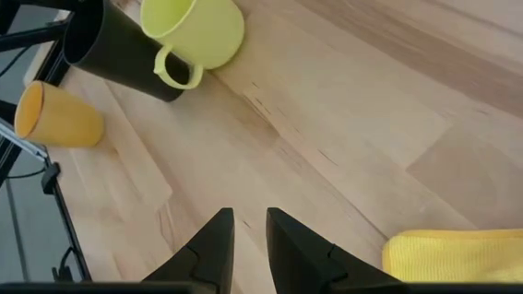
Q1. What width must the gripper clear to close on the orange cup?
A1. Approx. 3.3 inches.

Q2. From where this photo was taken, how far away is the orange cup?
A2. Approx. 16.4 inches.

